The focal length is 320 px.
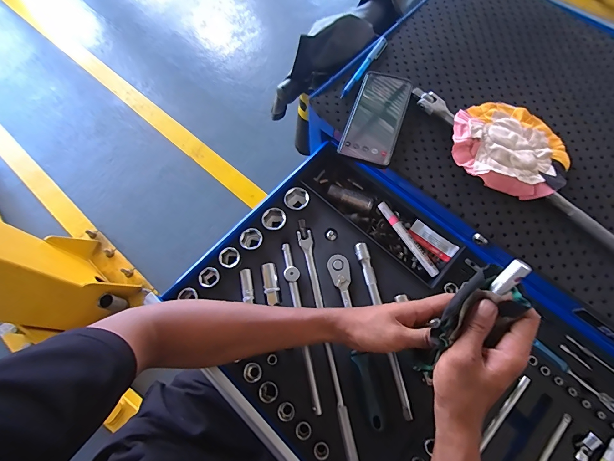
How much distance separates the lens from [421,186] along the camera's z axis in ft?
1.50

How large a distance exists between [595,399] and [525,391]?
0.275 ft

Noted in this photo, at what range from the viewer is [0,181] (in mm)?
1298

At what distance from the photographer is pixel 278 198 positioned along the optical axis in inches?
20.92

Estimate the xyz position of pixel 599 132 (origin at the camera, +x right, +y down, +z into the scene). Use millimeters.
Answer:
(424, -142, 467)

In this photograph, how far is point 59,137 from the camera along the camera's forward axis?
1.50 m

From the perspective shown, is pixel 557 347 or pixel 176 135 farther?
pixel 176 135

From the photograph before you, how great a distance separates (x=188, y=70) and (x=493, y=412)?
1.99 m

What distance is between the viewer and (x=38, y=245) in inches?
41.58

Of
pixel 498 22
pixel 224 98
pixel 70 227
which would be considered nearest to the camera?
pixel 498 22

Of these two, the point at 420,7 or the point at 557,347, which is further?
the point at 420,7

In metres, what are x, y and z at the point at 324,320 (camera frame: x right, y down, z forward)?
(0.022, 0.113, 0.404)

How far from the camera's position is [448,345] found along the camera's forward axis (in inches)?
13.40

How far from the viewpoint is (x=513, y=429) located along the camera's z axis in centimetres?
41.6

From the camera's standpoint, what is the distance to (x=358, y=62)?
53.7cm

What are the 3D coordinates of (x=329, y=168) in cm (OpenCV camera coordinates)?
(4.0, -11.2, 58.2)

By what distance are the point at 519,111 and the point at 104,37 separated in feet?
7.22

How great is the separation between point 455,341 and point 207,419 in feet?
1.15

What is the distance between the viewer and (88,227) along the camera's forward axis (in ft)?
4.51

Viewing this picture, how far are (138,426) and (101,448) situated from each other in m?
0.05

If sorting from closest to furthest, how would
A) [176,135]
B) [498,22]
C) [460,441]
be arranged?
1. [460,441]
2. [498,22]
3. [176,135]

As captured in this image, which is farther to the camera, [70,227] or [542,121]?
[70,227]

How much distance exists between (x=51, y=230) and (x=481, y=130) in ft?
5.00
